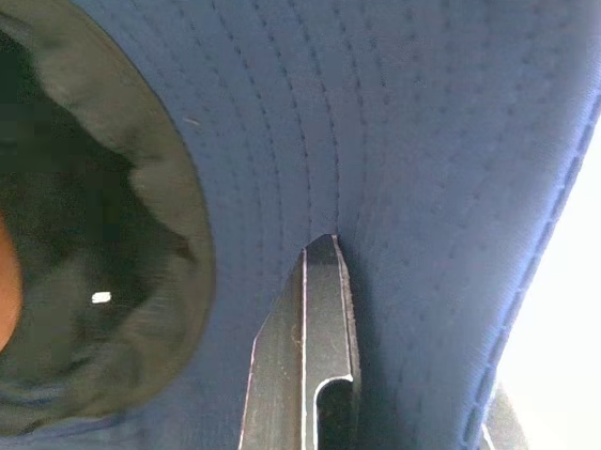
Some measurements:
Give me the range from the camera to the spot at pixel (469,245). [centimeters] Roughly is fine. 6 cm.
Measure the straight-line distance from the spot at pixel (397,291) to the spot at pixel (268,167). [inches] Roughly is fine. 2 in.
